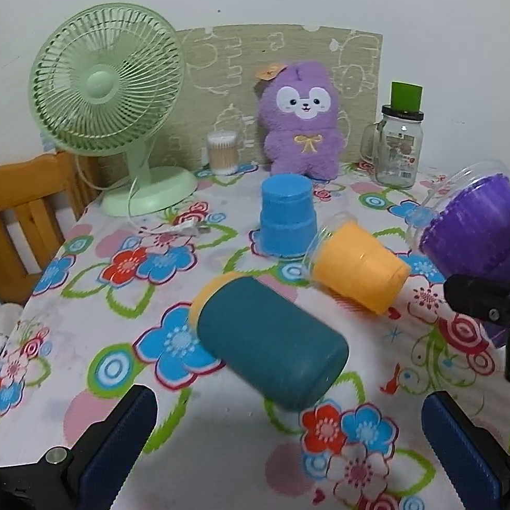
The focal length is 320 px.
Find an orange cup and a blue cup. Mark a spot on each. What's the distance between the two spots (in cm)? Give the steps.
Orange cup: at (346, 258), depth: about 26.8 cm
Blue cup: at (288, 214), depth: about 31.4 cm
Offset in the image plane: about 7.0 cm
Depth offset = 31.4 - 26.8 = 4.6 cm
Total distance = sqrt(offset in the image plane^2 + depth offset^2) = sqrt(7.0^2 + 4.6^2) = 8.4 cm
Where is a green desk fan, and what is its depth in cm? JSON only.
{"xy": [106, 78], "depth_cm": 26.7}
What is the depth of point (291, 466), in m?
0.19
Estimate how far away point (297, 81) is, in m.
0.46
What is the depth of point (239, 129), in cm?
54.6
